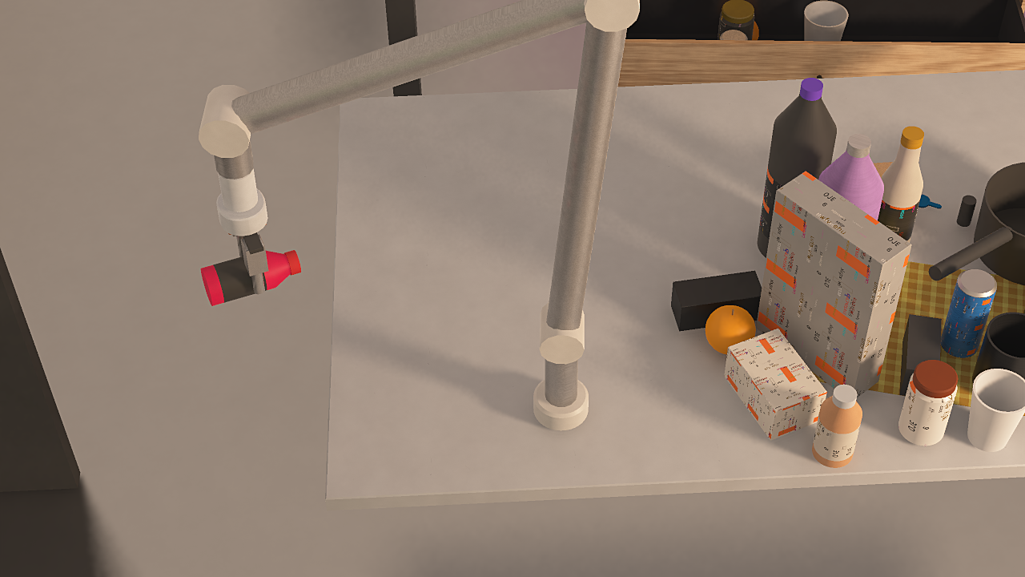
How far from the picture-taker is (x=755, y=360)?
2163mm

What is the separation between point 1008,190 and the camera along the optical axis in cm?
240.7

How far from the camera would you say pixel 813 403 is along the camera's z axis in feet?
6.991

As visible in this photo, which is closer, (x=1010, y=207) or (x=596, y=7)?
(x=596, y=7)

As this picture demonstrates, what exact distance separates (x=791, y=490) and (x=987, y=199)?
77.0cm

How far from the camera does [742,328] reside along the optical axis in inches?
87.01

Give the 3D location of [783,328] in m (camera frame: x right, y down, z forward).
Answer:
(0.380, 0.057, 2.231)

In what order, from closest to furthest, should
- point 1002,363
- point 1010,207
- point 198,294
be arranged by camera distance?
1. point 1002,363
2. point 1010,207
3. point 198,294

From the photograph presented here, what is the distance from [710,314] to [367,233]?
547 mm

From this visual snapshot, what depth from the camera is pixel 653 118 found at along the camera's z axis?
260.0 centimetres

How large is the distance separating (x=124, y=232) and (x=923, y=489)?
1.732m

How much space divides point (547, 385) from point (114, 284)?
1473 millimetres

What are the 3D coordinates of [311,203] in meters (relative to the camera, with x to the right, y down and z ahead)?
(-0.437, -0.186, 3.468)

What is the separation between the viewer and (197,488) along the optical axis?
295.4 centimetres

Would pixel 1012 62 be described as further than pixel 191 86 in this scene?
No

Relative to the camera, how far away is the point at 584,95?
1755mm

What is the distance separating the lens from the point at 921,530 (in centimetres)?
286.9

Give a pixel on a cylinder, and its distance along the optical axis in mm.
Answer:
(966, 211), 2397 mm
